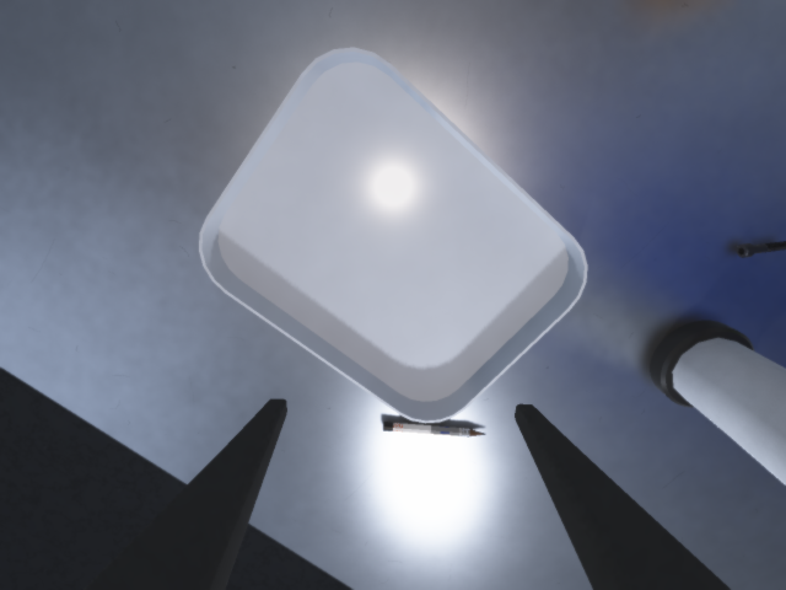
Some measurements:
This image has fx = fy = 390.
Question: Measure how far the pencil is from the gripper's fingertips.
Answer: 28.4 cm

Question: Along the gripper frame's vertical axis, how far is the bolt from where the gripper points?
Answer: up by 1.0 cm

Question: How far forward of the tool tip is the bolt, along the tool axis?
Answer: 20.7 cm

